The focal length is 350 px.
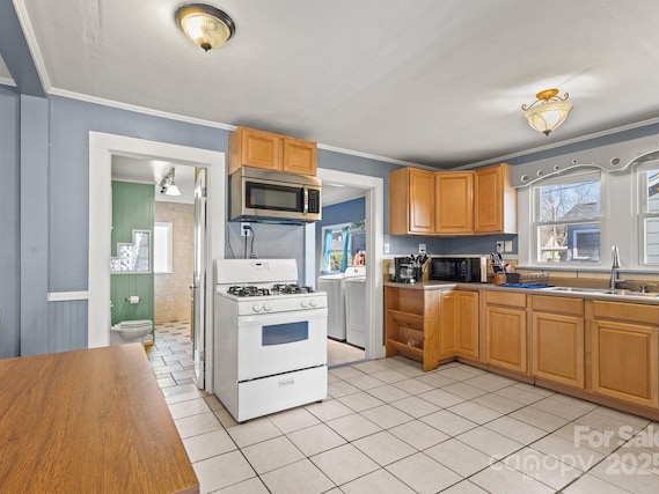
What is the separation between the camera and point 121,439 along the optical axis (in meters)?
0.83

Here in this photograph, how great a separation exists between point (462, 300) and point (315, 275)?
3056 millimetres

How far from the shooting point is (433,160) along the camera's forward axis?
4459 mm

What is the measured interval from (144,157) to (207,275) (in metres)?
1.11

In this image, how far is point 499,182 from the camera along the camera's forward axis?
4.00 meters

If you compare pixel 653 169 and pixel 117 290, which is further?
pixel 117 290

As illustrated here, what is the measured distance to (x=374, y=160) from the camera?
4.21 metres

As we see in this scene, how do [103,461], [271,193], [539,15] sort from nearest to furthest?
[103,461], [539,15], [271,193]

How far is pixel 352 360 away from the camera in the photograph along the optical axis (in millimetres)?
4131

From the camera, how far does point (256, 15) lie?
175 cm

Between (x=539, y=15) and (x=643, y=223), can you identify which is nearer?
(x=539, y=15)

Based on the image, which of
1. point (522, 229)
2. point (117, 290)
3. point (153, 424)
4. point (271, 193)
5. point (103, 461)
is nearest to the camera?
point (103, 461)

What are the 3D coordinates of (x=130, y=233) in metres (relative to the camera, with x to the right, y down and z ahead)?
(-3.03, -0.21, 5.30)

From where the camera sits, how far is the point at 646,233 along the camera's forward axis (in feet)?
10.5

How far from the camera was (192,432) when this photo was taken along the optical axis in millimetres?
2421

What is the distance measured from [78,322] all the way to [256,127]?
2140mm

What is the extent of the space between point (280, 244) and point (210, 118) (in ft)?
4.32

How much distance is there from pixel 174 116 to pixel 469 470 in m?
3.30

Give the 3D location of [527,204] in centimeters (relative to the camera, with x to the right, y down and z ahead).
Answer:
(224, -49, 403)

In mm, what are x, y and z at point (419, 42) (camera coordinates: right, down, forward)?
(501, -1139, 1963)

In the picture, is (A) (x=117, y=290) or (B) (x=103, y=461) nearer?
(B) (x=103, y=461)

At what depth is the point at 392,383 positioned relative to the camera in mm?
3358

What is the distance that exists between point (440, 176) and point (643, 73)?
2128mm
